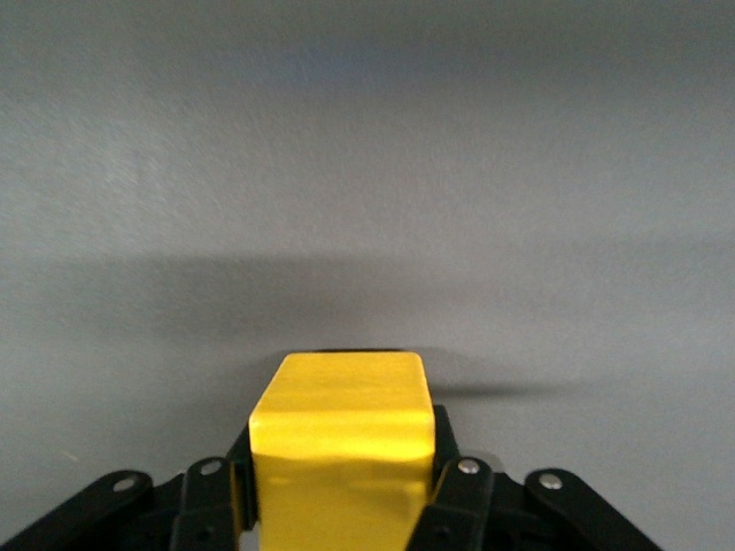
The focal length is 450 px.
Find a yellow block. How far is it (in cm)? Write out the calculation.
Pixel: (342, 419)
Edge pixels: (252, 451), (433, 451)
Size in pixels = 433 - 252 = 181 px
Physical size ≈ 4.9 cm
Distance from the camera = focal length × physical size / size in pixels = 450 × 4.9 / 181 = 12.2 cm
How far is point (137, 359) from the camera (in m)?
0.175
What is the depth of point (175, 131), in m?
0.162
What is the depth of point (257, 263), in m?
0.170
